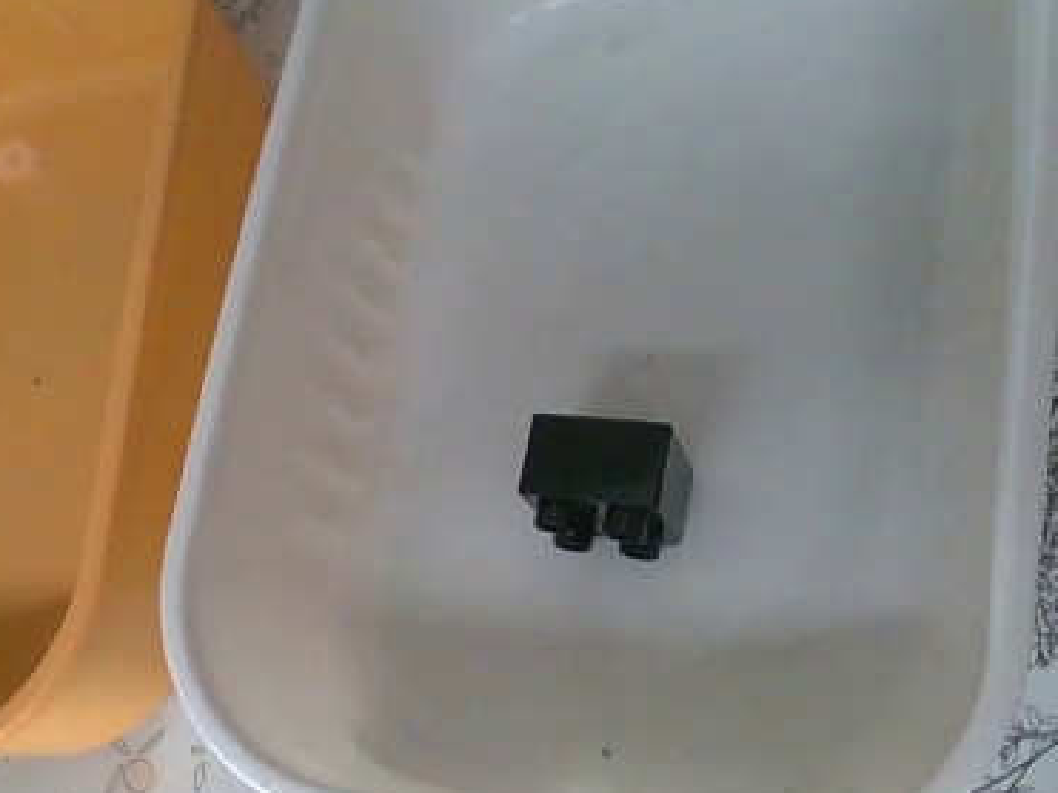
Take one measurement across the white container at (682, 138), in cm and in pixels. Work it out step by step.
Physical size ~ 16.2 cm
Edges: (223, 321), (1048, 386)
Apparent size = sqrt((1048 - 223)**2 + (386 - 321)**2) = 828 px
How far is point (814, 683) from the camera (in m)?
0.244
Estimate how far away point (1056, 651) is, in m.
0.232
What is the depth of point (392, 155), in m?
0.300
